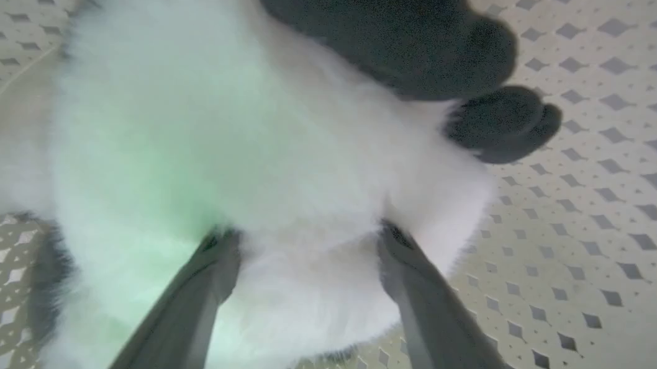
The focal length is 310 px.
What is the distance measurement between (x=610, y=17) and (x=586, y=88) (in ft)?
0.081

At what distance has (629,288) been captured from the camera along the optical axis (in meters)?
0.115

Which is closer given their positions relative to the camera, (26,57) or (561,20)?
(561,20)

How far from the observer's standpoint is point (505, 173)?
6.36 inches

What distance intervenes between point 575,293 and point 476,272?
4.4cm

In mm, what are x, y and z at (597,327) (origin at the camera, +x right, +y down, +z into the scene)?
(108, 58, 120)

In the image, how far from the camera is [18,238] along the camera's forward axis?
0.477 feet

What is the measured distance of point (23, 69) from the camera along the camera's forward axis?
5.24 inches

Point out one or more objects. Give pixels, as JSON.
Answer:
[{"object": "plush laundry", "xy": [219, 130]}]

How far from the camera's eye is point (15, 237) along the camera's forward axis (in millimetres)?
144

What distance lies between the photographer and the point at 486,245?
169mm

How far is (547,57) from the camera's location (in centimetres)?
11.7

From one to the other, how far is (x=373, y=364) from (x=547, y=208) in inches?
4.52

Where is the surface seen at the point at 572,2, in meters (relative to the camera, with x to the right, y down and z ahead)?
(0.081, -0.060, 0.100)

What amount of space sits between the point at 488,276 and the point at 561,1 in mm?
125

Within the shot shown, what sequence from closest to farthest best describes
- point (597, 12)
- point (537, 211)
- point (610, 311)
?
point (597, 12), point (610, 311), point (537, 211)

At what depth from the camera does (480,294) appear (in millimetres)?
159

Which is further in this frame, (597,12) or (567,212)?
(567,212)
